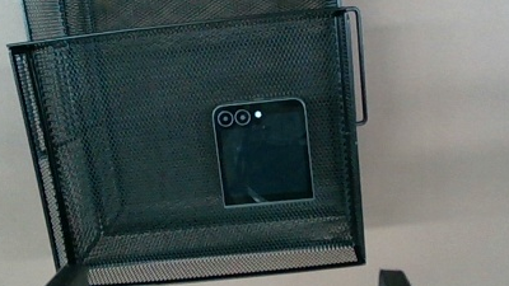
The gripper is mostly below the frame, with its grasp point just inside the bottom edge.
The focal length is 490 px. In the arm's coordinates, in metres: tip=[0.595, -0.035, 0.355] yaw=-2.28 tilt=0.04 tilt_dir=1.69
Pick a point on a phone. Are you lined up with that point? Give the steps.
Phone: at (262, 137)
Spot straight below the gripper: (261, 138)
Offset right in the image ≈ 0.001 m
Offset up in the image ≈ 0.000 m
Image right, in the arm's axes = (cos(yaw), sin(yaw)) = (cos(-2.28), sin(-2.28)) = (-0.651, -0.759)
Image up, in the arm's axes = (-sin(yaw), cos(yaw)) = (0.759, -0.651)
Move = offset right × image right + offset up × image up = 0.001 × (-0.651, -0.759) + 0.000 × (0.759, -0.651) = (-0.001, -0.001) m
New position = tip + move = (0.595, -0.035) + (-0.001, -0.001) = (0.594, -0.036) m
Length of the move = √((-0.001)² + (-0.001)²) = 0.001 m
Lined up (within 0.02 m)? 0.001 < 0.02, so yes
